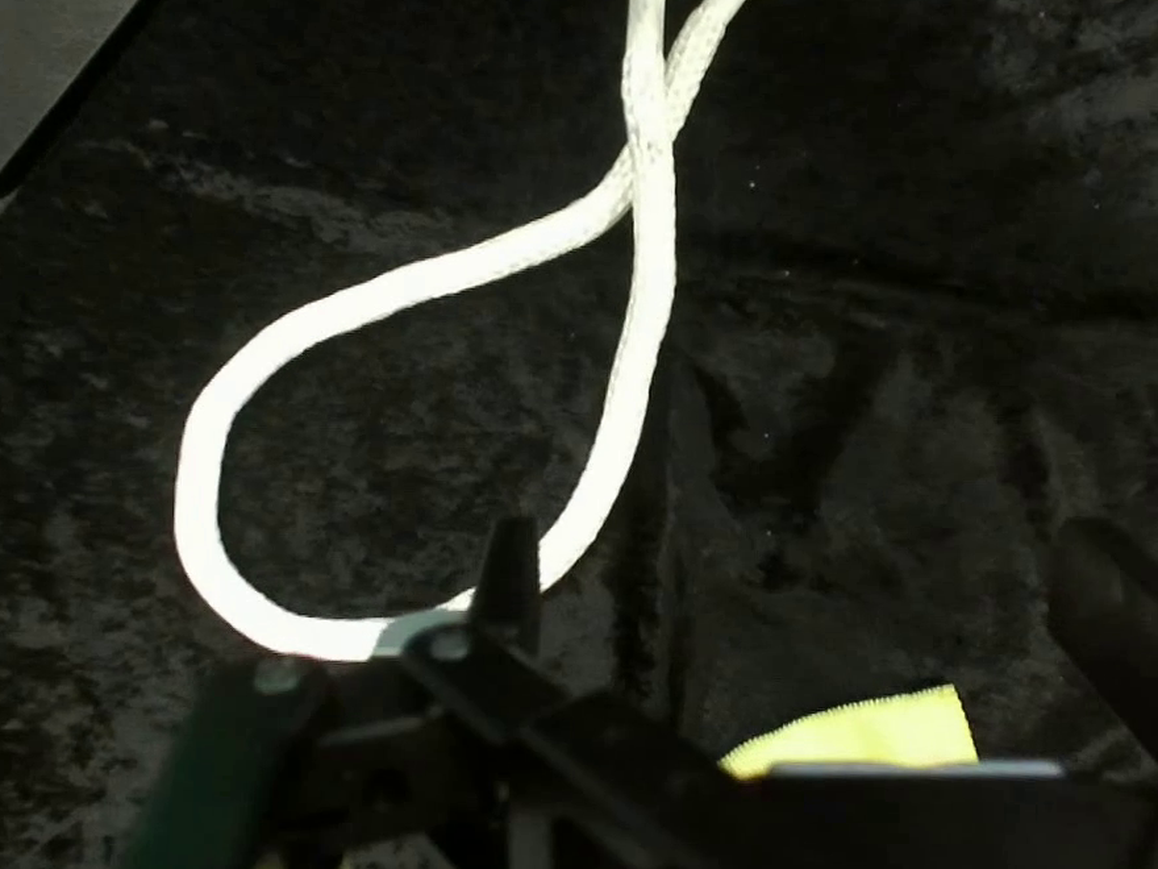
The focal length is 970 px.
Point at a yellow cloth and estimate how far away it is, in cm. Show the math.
Location: (904, 730)
Opposite edges: (735, 748), (967, 723)
Apparent size = sqrt((967 - 735)^2 + (748 - 723)^2) = 233 px
Physical size: about 7.3 cm
Depth = focal length * physical size / apparent size = 970 * 7.3 / 233 = 30.4 cm
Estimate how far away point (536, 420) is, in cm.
33.2
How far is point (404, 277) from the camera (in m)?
0.34
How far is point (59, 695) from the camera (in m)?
0.35
